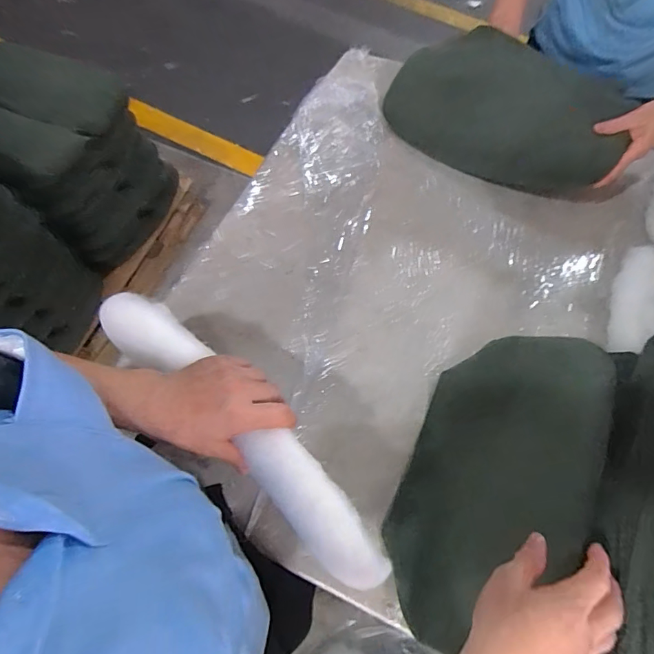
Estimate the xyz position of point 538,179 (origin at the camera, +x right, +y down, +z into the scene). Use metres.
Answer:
(0.392, -0.274, 0.844)

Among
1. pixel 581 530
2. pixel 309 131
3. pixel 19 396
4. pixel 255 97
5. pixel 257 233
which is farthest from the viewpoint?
pixel 255 97

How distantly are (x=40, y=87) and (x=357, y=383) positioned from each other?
1.18m

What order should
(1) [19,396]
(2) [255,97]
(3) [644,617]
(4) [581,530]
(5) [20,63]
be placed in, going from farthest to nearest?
(2) [255,97], (5) [20,63], (4) [581,530], (3) [644,617], (1) [19,396]

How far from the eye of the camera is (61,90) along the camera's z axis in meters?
1.21

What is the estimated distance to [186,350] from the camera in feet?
1.68

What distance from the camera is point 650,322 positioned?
0.67 meters

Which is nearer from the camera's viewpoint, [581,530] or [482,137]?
[581,530]

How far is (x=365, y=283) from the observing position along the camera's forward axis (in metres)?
0.80

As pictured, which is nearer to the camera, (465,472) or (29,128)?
(465,472)

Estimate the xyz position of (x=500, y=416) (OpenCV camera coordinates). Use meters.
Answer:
(0.251, 0.130, 0.657)

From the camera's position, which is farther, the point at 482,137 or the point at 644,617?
the point at 482,137

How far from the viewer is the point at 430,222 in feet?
2.84

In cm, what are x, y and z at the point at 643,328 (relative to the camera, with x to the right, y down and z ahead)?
(47.4, 0.2, 68.2)

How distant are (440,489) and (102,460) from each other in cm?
47.7

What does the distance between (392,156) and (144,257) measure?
3.335ft

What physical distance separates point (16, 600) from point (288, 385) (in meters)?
0.52

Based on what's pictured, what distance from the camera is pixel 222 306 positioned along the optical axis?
76.8 centimetres

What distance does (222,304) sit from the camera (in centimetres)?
76.9

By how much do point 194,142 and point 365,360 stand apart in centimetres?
148.0

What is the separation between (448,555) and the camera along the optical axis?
0.60 metres

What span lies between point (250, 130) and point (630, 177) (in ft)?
5.22

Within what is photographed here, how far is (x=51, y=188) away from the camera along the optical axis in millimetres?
1173
